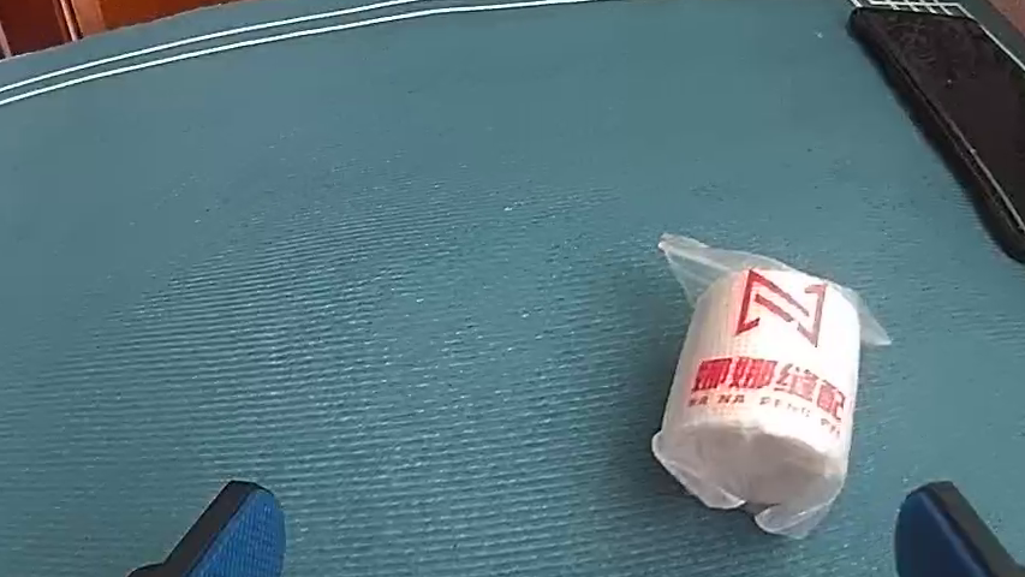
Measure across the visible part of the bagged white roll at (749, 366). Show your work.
True span: about 5.1 cm
Edge pixels: (706, 505), (782, 263)
Span in pixels = sqrt((782 - 706)^2 + (505 - 263)^2) = 254 px
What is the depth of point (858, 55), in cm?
30.4
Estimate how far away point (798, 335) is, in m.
0.136
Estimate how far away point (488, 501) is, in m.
0.158
